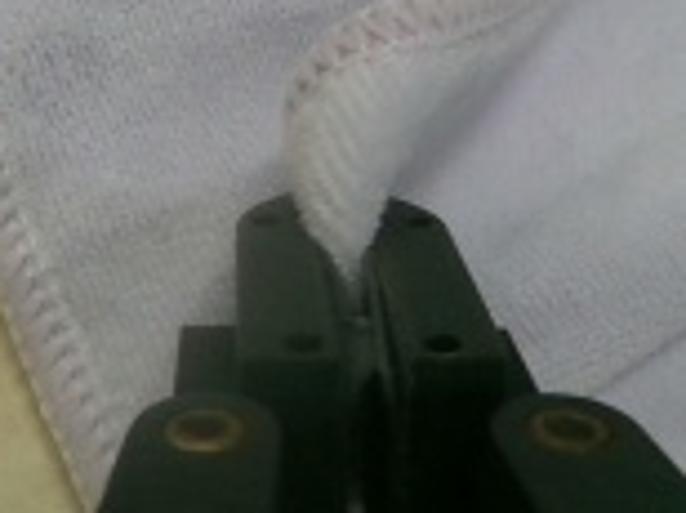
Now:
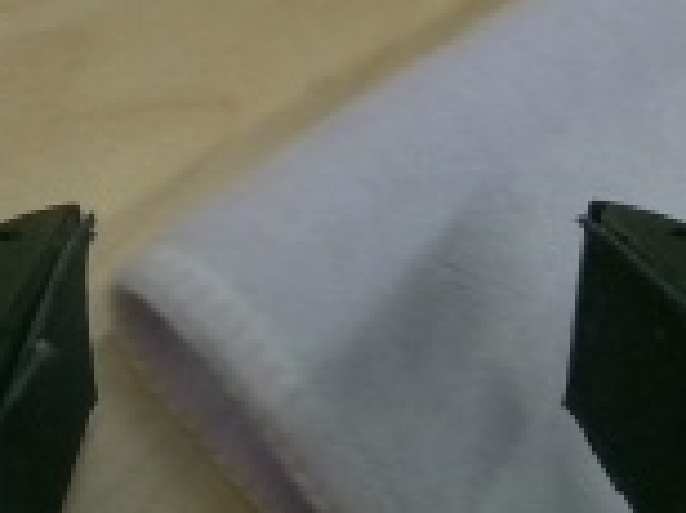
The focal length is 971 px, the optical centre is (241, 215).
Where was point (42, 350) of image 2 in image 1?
on the gripper
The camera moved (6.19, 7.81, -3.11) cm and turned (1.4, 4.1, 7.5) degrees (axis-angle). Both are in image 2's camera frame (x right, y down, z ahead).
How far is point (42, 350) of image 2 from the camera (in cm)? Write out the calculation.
Match in image 1: it moves with the camera, so can't triangulate
Depth ≈ 7.9 cm
